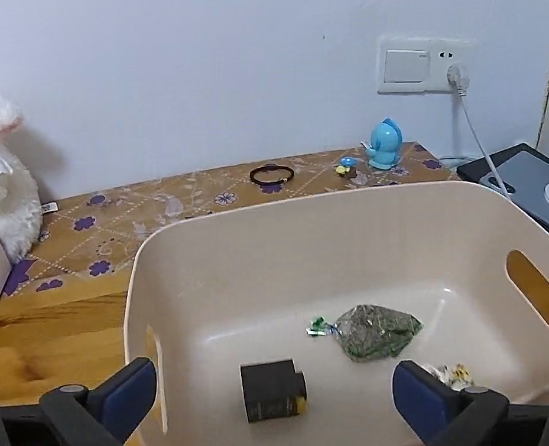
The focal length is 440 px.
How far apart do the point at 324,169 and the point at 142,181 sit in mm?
265

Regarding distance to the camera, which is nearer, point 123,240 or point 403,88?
point 123,240

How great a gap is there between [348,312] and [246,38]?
38.4 centimetres

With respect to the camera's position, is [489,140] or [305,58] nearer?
[305,58]

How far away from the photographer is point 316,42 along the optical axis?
580 millimetres

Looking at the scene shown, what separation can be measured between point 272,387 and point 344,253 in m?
0.13

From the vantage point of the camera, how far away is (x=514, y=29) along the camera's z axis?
2.098 feet

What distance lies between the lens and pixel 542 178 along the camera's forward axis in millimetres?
668

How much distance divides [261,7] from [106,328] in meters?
0.43

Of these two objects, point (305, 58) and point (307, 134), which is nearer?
point (305, 58)

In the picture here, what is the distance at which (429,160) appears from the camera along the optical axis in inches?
25.69

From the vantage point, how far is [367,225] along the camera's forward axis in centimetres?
36.4

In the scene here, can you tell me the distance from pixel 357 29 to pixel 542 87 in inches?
16.88

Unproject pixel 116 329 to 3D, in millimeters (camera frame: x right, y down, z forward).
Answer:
(-150, 99, 390)

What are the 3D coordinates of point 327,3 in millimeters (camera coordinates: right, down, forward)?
(71, -303, 552)

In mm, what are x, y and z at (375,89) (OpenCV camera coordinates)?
(154, -207, 646)

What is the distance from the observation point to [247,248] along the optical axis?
0.35 meters

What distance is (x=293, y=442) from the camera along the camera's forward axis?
0.29 meters

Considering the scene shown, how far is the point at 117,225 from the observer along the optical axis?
0.53m

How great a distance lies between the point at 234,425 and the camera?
30.4cm

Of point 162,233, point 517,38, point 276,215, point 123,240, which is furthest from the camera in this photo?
point 517,38

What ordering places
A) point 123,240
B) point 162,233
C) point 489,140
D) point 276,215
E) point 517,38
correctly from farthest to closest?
point 489,140
point 517,38
point 123,240
point 276,215
point 162,233

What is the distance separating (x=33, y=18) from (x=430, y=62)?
57.5cm
